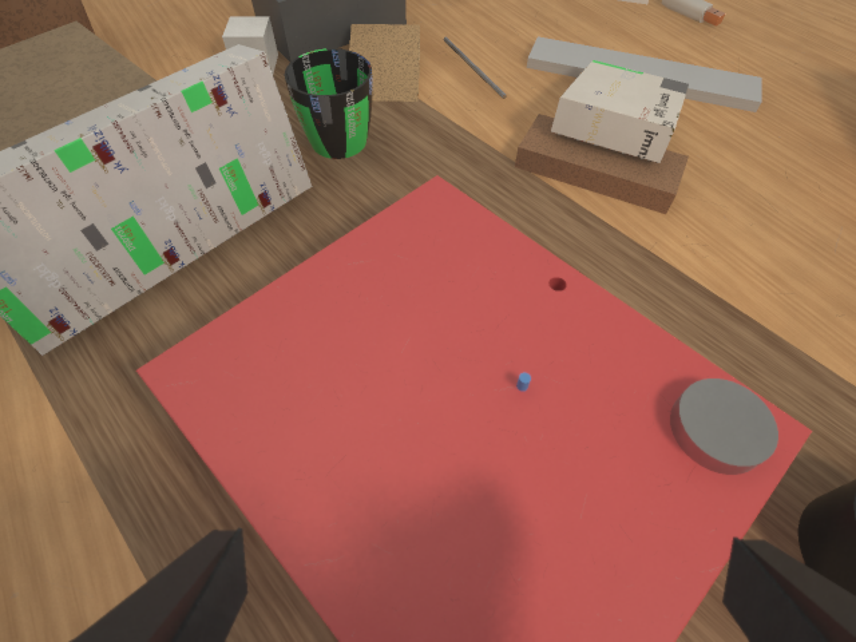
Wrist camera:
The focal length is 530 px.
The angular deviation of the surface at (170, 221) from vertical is 12 degrees.
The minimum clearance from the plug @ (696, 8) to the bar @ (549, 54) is 71 mm.
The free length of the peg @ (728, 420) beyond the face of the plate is 8 mm.
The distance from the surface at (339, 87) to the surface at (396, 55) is 69 mm.
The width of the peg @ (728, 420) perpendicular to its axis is 30 mm.
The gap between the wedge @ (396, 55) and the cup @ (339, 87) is 25 mm.
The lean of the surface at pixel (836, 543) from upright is 0 degrees.
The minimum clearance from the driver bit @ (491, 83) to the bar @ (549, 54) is 32 mm.
